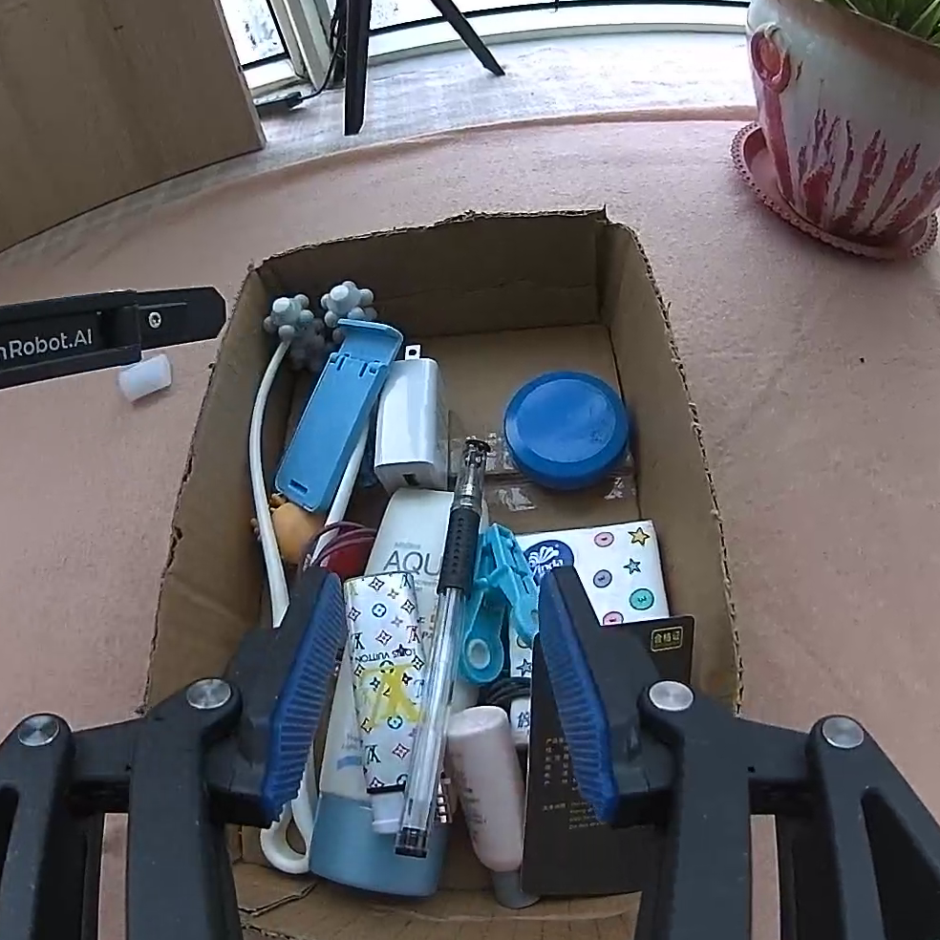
1. If someone meant to list the blue clip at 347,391 and the blue round lid from left to right but mistakenly went right to left, which would they name first, the blue round lid or the blue clip? Return JSON.
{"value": "the blue round lid"}
2. Pushing the wooden board at 92,75 rightward: does that bring it nearer the image centre? Return JSON.
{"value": "yes"}
3. If a pointer landed on the blue clip when it was meant for the blue round lid, which direction would correct it, left or right? Return JSON.
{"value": "right"}
4. If an editor dragged the two together until they overlapped, respecting occlusion by depth, which of the blue round lid or the black card at 575,856 would stay fully visible? Return JSON.
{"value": "the black card"}
5. If a second camera were placed far out along the first camera's view direction, facing back at it, which object would it see as closer, the blue clip or the black card at 575,856? Return JSON.
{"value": "the blue clip"}
6. Which vertical line of a 3x3 composition grid lies closer to the wooden board at 92,75: left or right? Return JSON.
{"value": "left"}
